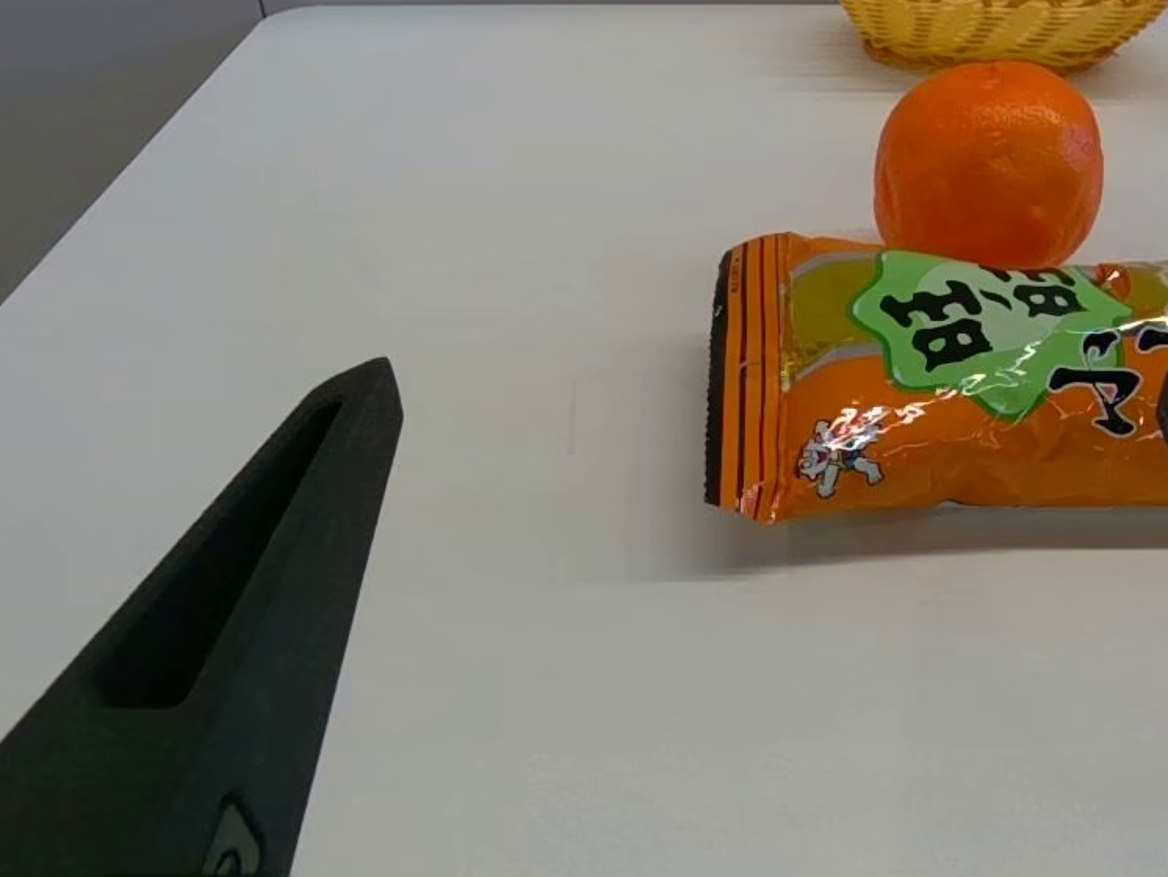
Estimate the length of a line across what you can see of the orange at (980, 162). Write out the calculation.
Real span: about 7.3 cm
Edge pixels: (875, 157), (1103, 169)
Span in the image = sqrt((1103 - 875)^2 + (169 - 157)^2) = 228 px
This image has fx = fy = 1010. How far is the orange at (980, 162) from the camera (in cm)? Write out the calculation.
Depth = focal length * real span / span in the image = 1010 * 7.3 / 228 = 32.3 cm
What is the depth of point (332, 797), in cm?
21.6
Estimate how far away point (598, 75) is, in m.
0.512
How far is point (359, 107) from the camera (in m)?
0.485
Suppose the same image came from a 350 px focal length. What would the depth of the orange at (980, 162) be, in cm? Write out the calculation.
Depth = focal length * real span / span in the image = 350 * 7.3 / 228 = 11.2 cm
